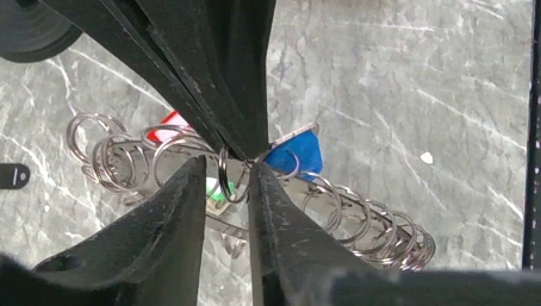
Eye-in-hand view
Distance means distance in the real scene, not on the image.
Length of the straight line joining the spot at pixel column 43, row 173 and the spot at pixel column 130, row 1?
~361 millimetres

Depth to the spot at pixel column 232, row 19, please.
~129 millimetres

what depth is the spot at pixel column 43, row 173 at
~426 millimetres

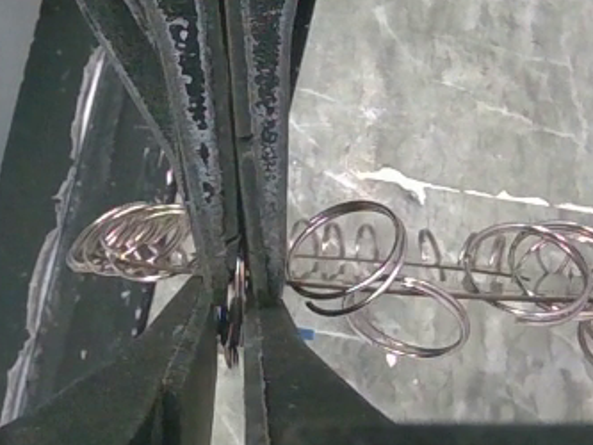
Length of the straight line joining the spot at pixel column 11, row 148 and the spot at pixel column 88, row 177?
~59 millimetres

Depth to the spot at pixel column 141, row 396, please.
~87 millimetres

what depth is the spot at pixel column 487, row 93 at
~375 millimetres

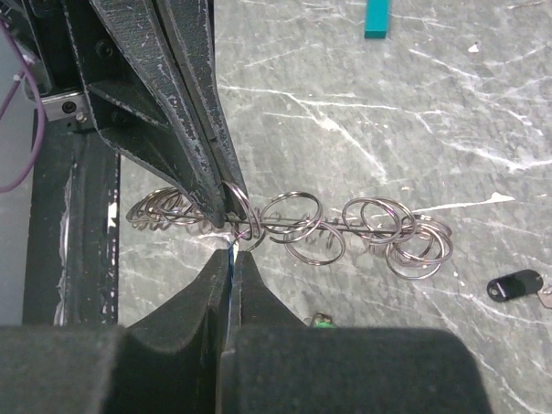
Length of the straight line joining the spot at pixel column 275, row 212 and the spot at pixel column 327, row 153?
~90 millimetres

Depth to the spot at pixel column 440, row 54, please.
~471 millimetres

what depth is the spot at pixel column 378, row 49 at
~483 millimetres

